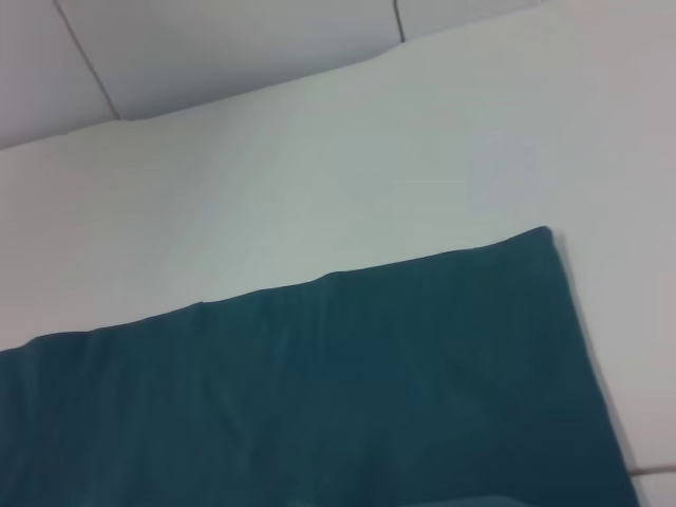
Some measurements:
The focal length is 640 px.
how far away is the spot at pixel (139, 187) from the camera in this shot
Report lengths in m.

About 0.713m.

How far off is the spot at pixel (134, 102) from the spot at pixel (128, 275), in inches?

About 15.2in.

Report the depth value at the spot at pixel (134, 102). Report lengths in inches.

About 34.5in.

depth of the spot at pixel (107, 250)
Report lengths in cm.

About 62.0cm.

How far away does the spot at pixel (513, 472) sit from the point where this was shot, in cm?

About 32.1cm.

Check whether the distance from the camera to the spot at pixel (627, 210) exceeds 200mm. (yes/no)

Yes.

